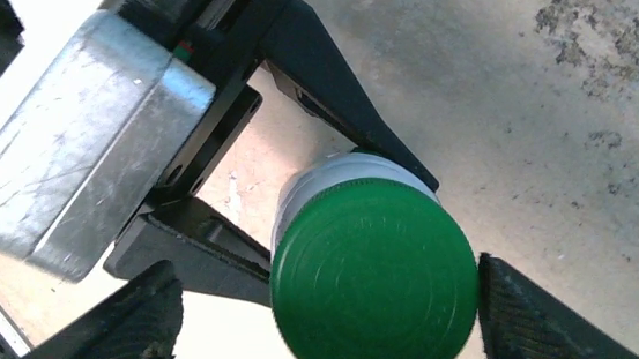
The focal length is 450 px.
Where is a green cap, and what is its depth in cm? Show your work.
Location: (373, 278)
Edge pixels: (284, 236), (466, 340)
Apparent span = sqrt((466 - 284)^2 + (340 - 236)^2) = 210 px
Physical span ≈ 3.9 cm
Depth = focal length * physical span / apparent span = 450 * 3.9 / 210 = 8.4 cm
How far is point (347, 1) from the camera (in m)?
0.304
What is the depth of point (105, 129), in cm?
7.0
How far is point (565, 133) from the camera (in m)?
0.290
